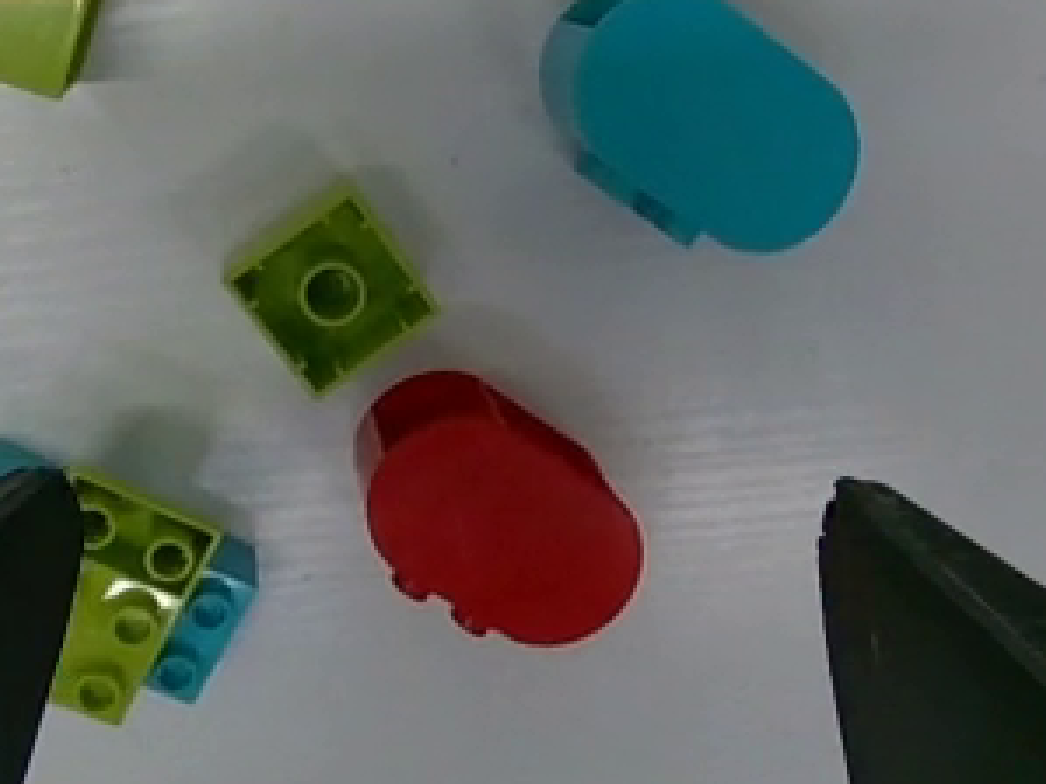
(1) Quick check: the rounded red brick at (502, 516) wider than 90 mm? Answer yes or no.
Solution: No
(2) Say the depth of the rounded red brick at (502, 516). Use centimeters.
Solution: About 28.3 cm.
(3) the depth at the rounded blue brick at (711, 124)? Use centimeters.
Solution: I'd estimate 26.7 cm.
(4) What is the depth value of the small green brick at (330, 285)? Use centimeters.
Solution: It's roughly 27.7 cm from the lens.
